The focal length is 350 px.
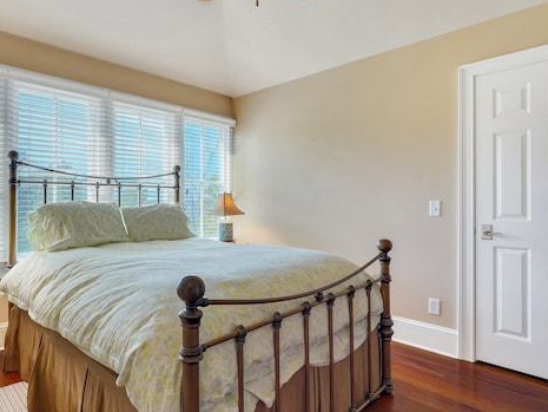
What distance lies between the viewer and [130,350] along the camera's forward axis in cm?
106

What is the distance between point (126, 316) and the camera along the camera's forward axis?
3.79 feet

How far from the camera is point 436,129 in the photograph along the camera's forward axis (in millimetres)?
2875

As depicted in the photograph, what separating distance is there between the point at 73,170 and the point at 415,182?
2.90 m

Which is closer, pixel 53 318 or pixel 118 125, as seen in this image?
pixel 53 318

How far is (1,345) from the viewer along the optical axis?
2.43 metres

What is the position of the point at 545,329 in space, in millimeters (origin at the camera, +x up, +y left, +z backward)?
(-801, -1728, -2472)

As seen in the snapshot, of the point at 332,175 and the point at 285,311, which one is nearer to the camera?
the point at 285,311

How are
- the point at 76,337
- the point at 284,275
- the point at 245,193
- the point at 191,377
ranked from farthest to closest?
the point at 245,193
the point at 284,275
the point at 76,337
the point at 191,377

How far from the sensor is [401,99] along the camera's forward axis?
3.04 meters

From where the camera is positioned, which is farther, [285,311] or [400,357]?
[400,357]

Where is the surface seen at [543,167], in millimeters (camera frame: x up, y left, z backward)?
(249, -1719, -2482)

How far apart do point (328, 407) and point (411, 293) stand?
1.56m

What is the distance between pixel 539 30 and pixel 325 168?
1.75m

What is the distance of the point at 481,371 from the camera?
256cm

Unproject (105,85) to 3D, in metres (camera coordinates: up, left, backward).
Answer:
(1.13, 1.59, -3.12)

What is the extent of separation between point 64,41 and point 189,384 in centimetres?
303

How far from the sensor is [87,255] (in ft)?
6.28

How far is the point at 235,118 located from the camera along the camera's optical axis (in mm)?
4346

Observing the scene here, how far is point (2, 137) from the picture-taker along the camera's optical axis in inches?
97.5

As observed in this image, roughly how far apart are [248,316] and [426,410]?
53.6 inches

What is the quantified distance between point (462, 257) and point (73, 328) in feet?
8.58

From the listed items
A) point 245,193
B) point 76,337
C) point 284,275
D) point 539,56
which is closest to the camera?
point 76,337
